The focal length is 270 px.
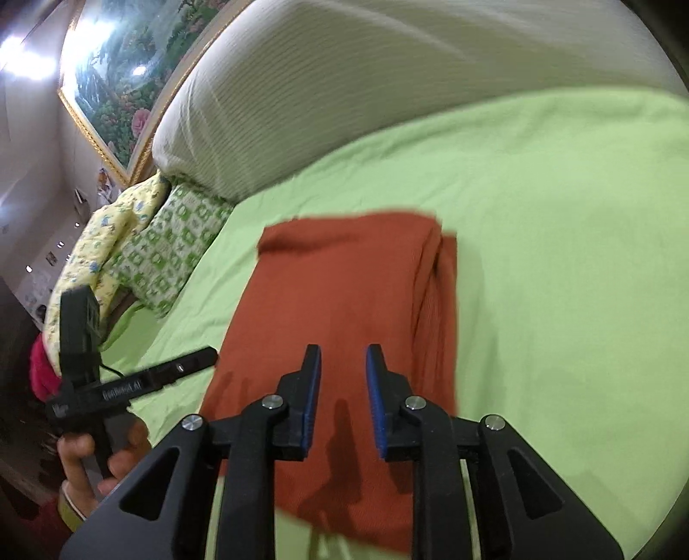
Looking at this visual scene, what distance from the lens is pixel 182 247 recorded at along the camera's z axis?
0.58m

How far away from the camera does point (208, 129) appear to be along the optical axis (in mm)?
436

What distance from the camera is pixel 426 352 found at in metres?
0.15

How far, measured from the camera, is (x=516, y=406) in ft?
0.40

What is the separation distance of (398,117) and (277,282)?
1.041 feet

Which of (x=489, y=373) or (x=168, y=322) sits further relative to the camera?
(x=168, y=322)

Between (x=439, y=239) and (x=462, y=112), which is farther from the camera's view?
(x=462, y=112)

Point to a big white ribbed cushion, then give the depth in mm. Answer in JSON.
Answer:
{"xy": [345, 99], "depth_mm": 348}

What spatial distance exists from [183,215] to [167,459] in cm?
67.4

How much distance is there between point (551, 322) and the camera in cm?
13.6

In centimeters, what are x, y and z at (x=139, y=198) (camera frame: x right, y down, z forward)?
(-58.4, -26.4, 57.7)

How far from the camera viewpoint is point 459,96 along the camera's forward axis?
0.949ft

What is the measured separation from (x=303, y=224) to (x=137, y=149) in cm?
111.9

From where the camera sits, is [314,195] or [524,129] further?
[314,195]

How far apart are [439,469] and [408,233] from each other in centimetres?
18.5

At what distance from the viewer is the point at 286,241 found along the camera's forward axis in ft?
1.02

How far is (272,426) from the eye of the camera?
7.1 centimetres

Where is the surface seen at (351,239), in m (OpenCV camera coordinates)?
(0.010, -0.048, 0.254)
